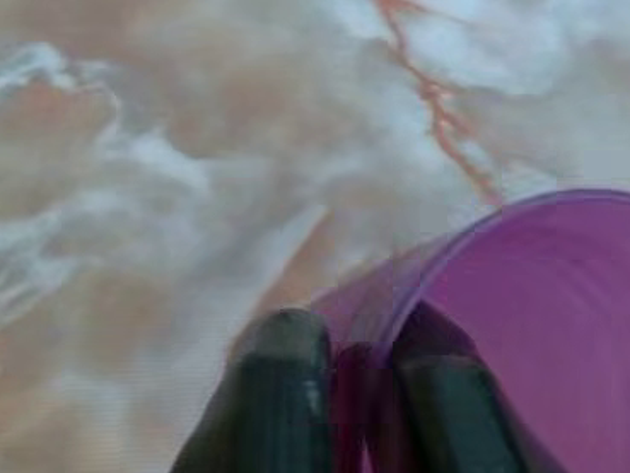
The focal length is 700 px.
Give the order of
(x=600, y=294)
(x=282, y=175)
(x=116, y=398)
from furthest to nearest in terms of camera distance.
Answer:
(x=282, y=175) > (x=116, y=398) > (x=600, y=294)

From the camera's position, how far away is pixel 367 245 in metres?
0.20

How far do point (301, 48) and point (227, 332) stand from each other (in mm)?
99

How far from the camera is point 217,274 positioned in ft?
0.63

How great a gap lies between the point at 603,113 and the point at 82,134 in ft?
0.53

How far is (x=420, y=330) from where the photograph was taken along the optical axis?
8.4cm

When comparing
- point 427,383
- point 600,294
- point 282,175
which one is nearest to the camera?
point 427,383

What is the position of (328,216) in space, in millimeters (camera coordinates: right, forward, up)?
(4, 203, 6)

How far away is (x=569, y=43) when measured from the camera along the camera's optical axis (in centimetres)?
23.6

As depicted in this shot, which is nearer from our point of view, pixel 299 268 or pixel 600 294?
pixel 600 294

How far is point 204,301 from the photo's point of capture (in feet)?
0.62

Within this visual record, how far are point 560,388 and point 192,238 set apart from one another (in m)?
0.11

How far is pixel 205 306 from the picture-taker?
0.19 meters

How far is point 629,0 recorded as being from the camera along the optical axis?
0.802ft

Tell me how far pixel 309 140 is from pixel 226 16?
0.06 m

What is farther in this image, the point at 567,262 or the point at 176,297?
the point at 176,297

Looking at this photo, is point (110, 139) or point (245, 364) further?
point (110, 139)

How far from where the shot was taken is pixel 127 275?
191 millimetres

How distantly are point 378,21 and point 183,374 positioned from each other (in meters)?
0.13

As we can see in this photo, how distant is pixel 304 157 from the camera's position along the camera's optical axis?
0.694 ft

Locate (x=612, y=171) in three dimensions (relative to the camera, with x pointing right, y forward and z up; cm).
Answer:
(8.9, 21.4, 1.9)

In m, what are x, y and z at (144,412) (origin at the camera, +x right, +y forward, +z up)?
(-0.044, 0.174, -0.045)

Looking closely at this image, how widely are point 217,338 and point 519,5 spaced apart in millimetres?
153
